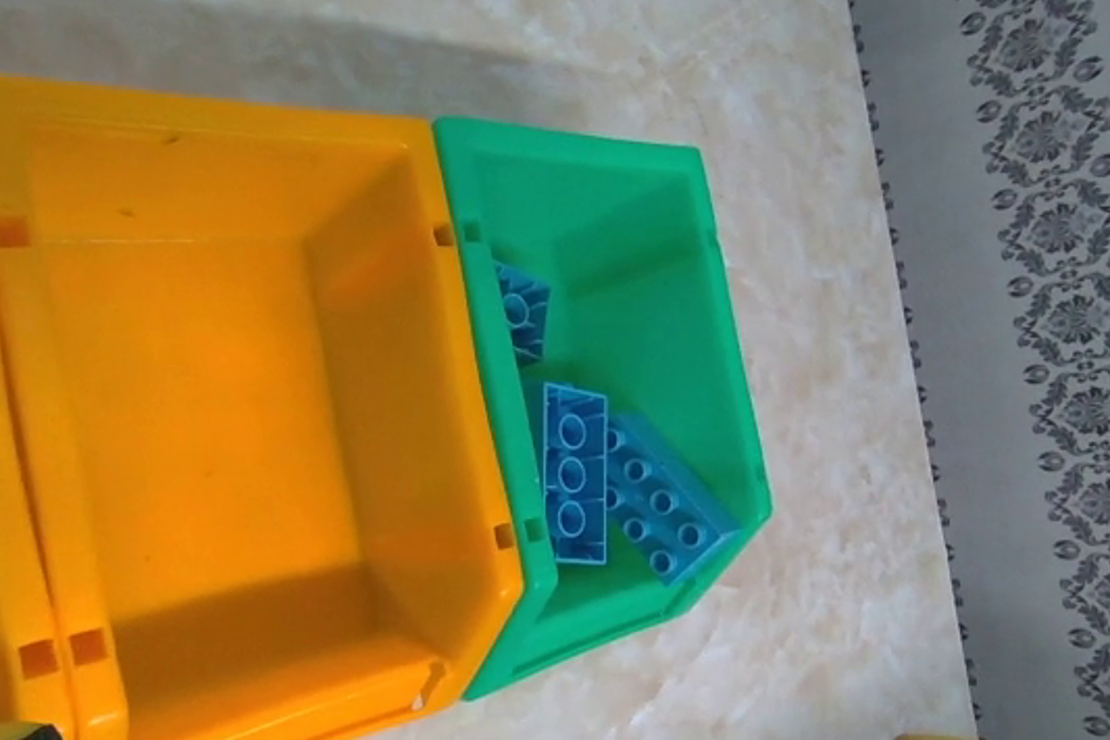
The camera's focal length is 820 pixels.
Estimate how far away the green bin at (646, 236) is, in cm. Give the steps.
True size ≈ 18.4 cm
Edges: (592, 136), (620, 636)
Size in the image = √((620 - 592)² + (636 - 136)²) = 501 px
Distance = focal length × true size / size in the image = 820 × 18.4 / 501 = 30.1 cm
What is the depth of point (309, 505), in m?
0.284
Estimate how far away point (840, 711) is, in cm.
45.2
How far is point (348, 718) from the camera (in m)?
0.249
